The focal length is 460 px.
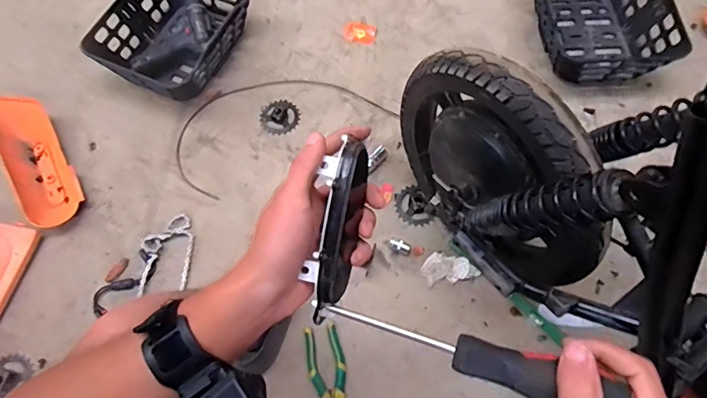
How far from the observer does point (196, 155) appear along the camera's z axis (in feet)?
3.192

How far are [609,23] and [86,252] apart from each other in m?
1.266

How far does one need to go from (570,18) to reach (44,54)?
126.8cm

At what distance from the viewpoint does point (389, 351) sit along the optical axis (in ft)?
2.645

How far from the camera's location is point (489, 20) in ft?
3.620

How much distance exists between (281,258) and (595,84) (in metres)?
0.961

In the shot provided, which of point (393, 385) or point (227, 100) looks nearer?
point (393, 385)

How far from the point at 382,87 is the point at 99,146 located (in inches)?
24.88

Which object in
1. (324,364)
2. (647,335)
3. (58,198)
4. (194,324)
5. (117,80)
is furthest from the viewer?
(117,80)

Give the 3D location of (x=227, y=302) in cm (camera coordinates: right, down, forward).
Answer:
(-8.7, 7.2, 31.7)

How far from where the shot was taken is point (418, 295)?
0.849m

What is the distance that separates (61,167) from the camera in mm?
944

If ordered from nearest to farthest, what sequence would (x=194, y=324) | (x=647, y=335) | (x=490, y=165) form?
(x=194, y=324) < (x=647, y=335) < (x=490, y=165)

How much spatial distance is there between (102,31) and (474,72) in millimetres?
828

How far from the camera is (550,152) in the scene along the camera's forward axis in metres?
0.538

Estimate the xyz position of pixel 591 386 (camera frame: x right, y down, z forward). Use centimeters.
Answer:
(13.5, 10.6, 26.7)

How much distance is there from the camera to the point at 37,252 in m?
0.879

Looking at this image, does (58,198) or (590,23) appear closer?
(58,198)

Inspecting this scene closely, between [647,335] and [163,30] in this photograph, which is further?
[163,30]

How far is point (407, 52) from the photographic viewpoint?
103.5 cm

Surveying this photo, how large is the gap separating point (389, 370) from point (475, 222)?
1.124 feet

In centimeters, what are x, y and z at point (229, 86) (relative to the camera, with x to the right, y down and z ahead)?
(-28.2, -25.6, 103.6)

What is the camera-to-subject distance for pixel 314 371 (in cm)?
78.4
